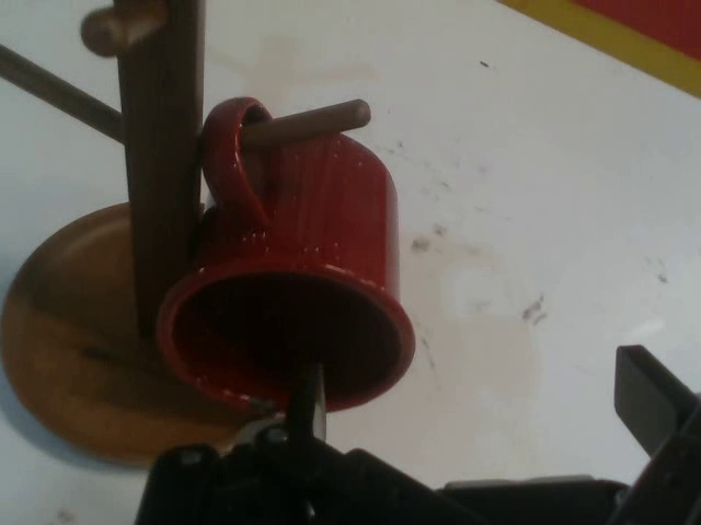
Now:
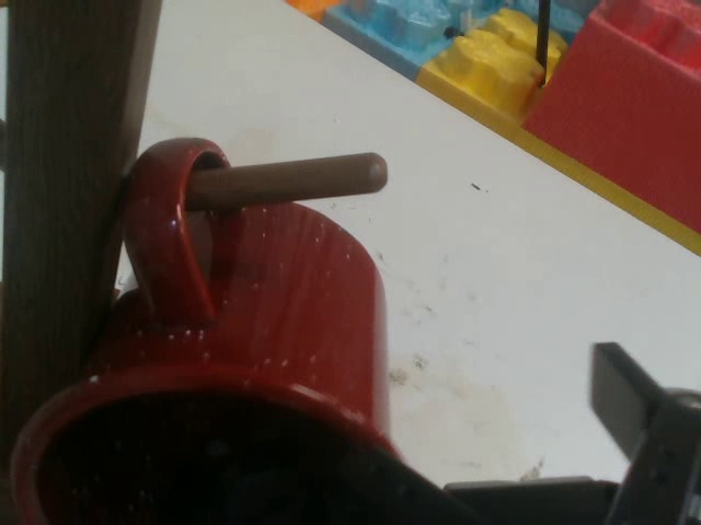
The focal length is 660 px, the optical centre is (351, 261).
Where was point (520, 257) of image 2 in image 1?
[527, 127]
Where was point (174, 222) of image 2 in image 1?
[235, 165]
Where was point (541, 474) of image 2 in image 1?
[542, 306]
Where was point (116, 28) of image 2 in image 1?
[184, 51]
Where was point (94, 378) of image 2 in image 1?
[201, 270]
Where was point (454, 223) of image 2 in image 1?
[464, 104]
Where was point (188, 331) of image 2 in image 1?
[254, 234]
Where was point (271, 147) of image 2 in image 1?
[294, 56]
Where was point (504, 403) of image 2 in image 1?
[511, 255]
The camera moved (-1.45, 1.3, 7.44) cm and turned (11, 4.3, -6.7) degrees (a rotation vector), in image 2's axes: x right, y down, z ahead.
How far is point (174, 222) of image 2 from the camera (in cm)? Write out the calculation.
Same point in image 1: (235, 165)
Lens distortion: small
Corrected for the turn = (235, 165) rotated by (-11, -4.3, 6.7) degrees = (189, 276)
Shift in y = 276 - 222 = 54 px
Pixels from centre = 276 - 261 = 15 px
Depth = (focal length · move down - pixels from centre · move ahead) / shift = (660 · 1.3 - 15 · 7.44) / 54 = (858 - 111.6) / 54 = 746.4 / 54 = 13.8 cm
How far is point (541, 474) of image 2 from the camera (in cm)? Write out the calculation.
Same point in image 1: (542, 306)
Lens distortion: small
Corrected for the turn = (542, 306) rotated by (-11, -4.3, 6.7) degrees = (481, 454)
Shift in x = 481 - 541 = -60 px
Pixels from centre = 481 - 351 = 130 px
Depth = (focal length · move right - pixels from centre · move ahead) / shift = (660 · (-1.45) - 130 · 7.44) / (-60) = (-957 - 967.2) / (-60) = -1924.2 / (-60) = 32.1 cm
